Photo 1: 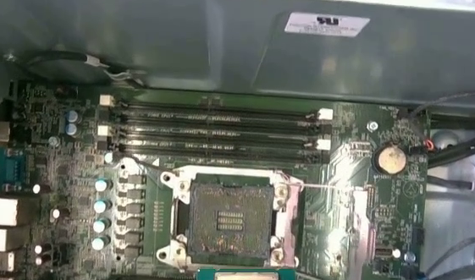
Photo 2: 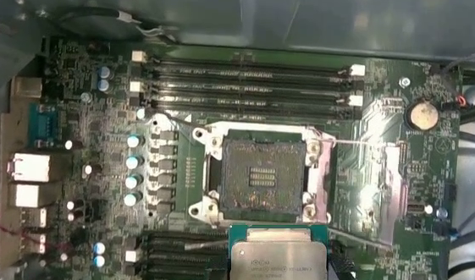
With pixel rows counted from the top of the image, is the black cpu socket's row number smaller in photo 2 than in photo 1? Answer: yes
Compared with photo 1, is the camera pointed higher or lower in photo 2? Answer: lower
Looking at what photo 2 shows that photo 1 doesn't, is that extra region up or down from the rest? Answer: down
